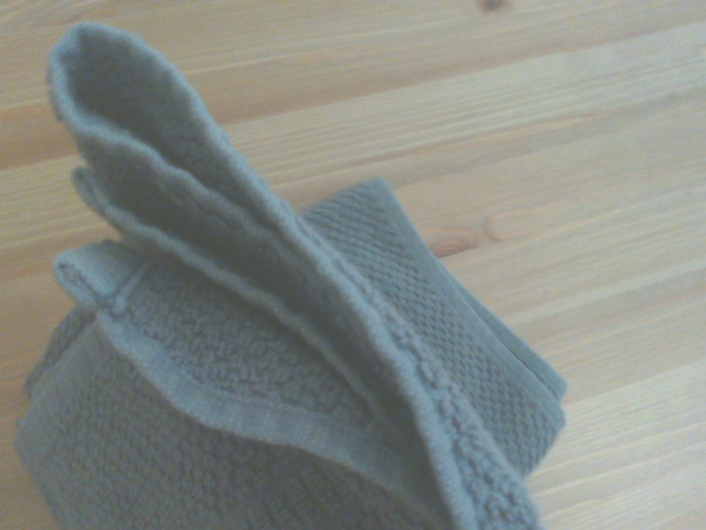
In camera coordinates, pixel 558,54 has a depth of forty-one centimetres.
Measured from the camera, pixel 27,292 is thirty-one centimetres away.
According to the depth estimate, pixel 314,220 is thirty-three centimetres from the camera.
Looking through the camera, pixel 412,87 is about thirty-eight centimetres away.
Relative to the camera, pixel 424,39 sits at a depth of forty centimetres.
